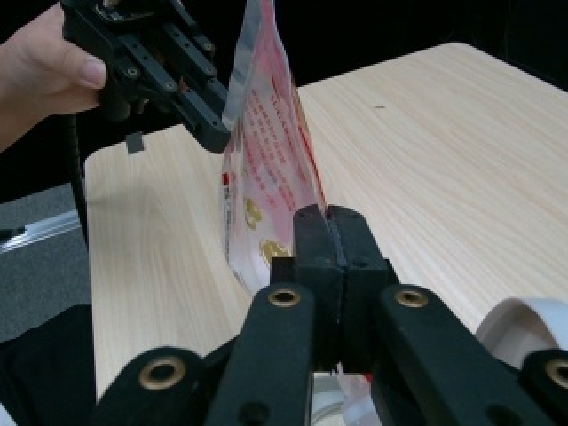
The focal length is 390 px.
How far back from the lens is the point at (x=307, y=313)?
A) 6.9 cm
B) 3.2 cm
A
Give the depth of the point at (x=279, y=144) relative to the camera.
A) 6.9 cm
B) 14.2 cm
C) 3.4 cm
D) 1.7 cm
B
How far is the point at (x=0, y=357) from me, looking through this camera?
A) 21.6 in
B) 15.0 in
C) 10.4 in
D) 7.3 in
B
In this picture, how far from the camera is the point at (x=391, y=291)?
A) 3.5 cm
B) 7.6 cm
B
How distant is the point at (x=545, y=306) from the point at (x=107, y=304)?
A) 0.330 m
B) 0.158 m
A
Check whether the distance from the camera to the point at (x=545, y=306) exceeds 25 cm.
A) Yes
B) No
B
